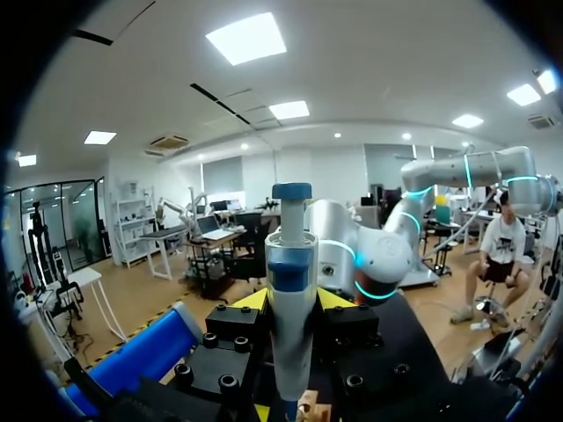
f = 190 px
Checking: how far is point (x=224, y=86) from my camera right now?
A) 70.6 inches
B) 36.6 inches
A
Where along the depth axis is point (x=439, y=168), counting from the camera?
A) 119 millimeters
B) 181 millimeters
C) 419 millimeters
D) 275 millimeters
C
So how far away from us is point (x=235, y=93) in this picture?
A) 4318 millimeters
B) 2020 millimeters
B
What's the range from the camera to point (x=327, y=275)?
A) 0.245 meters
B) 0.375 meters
A
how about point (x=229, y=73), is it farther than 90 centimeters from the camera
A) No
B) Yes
B
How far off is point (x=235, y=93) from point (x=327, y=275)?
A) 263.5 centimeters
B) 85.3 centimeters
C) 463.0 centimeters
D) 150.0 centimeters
A
